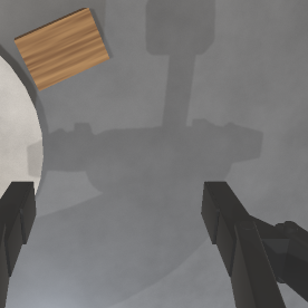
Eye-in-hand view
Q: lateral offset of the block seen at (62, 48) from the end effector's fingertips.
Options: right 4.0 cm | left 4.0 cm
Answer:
left 4.0 cm
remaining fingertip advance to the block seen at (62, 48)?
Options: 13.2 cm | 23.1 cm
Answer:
13.2 cm
